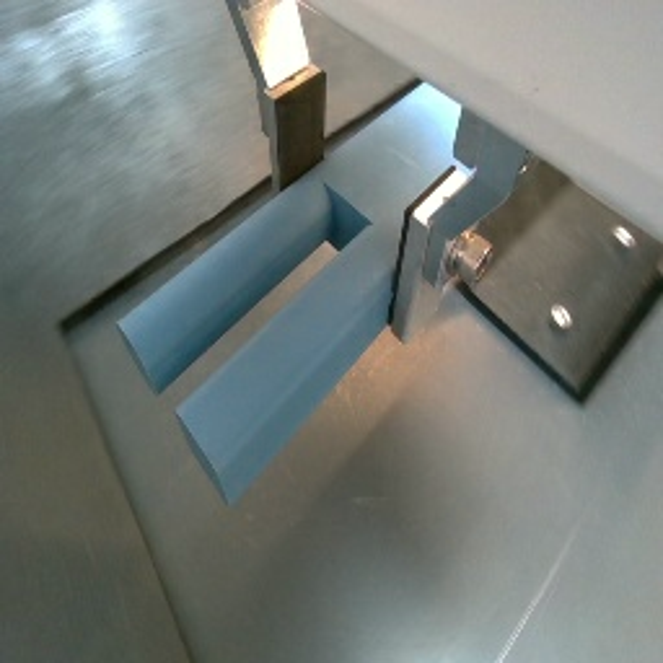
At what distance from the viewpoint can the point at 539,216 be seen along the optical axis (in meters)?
0.277

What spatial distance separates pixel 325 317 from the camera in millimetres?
124

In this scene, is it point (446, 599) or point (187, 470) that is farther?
point (187, 470)

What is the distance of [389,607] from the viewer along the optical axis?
17.7 centimetres

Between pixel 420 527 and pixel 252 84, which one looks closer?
pixel 420 527

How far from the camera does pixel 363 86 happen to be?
0.337 metres

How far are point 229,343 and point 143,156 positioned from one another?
4.38 inches

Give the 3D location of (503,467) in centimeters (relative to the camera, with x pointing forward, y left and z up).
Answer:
(20.5, -9.1, -5.1)

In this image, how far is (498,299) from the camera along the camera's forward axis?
0.808 feet

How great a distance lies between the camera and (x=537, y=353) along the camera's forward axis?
0.229 metres

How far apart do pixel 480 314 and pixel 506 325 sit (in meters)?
0.017

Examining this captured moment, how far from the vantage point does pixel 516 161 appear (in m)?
0.097

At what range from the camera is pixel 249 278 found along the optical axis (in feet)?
0.459

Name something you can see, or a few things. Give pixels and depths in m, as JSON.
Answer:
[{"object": "peg", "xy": [262, 350], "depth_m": 0.118}]

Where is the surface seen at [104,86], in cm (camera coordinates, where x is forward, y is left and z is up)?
(25.4, 13.9, 11.8)

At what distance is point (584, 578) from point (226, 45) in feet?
1.050

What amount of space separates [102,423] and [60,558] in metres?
0.074

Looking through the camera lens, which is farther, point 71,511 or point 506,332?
point 506,332
